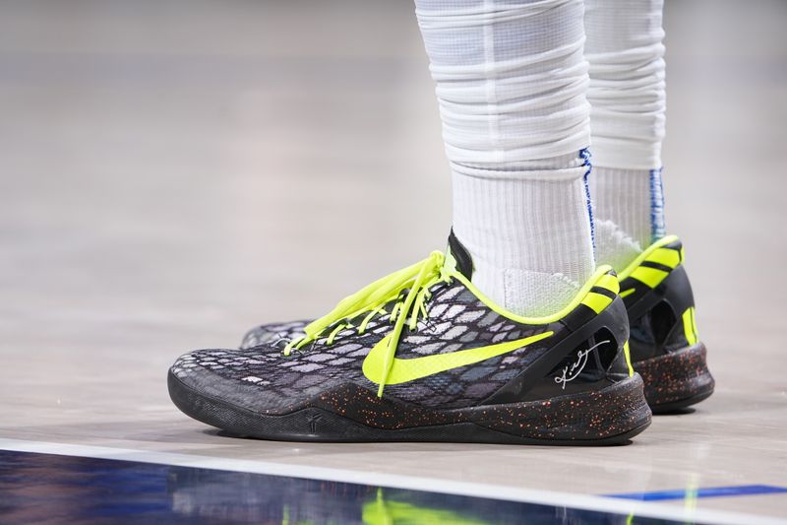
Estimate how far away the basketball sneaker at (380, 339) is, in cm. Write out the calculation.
Edge pixels: (167, 373), (643, 382)
Real span parallel to the image plane ≈ 31.4 cm
Span in the image = √((643 - 167)² + (382 - 373)²) = 476 px
Focal length ≈ 5720 px
Distance = focal length · real span / span in the image = 5720 · 31.4 / 476 = 377.3 cm
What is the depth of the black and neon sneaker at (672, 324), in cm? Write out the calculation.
Edge pixels: (645, 249), (683, 410)
Real span parallel to the image plane ≈ 11.3 cm
Span in the image = √((683 - 645)² + (410 - 249)²) = 165 px
Distance = focal length · real span / span in the image = 5720 · 11.3 / 165 = 391.7 cm
